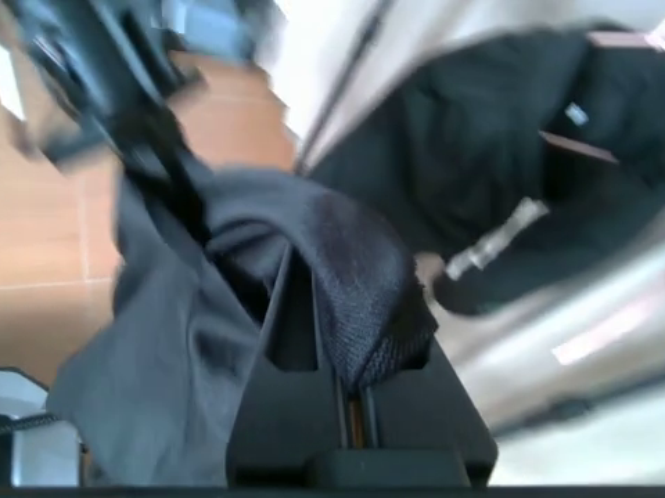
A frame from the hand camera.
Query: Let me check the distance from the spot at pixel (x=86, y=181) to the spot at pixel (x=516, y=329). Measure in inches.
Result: 51.1 in.
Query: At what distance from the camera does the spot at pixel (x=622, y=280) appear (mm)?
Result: 787 mm.
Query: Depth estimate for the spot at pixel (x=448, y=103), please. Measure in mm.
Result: 543 mm.
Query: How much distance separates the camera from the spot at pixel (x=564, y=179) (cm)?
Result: 62.4 cm.
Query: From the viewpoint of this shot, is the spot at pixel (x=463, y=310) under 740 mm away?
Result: No.
